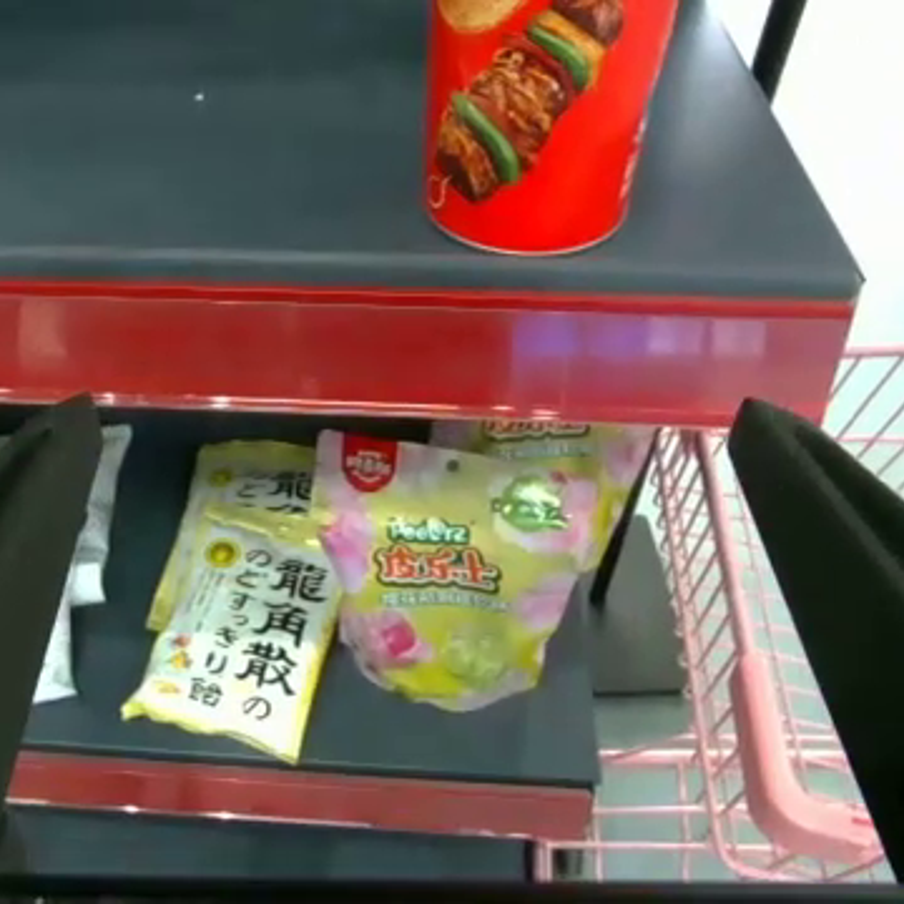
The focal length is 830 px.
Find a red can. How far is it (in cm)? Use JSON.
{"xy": [543, 64], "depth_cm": 20.7}
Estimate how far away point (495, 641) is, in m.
0.540
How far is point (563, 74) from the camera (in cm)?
20.8
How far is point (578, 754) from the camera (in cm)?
56.7
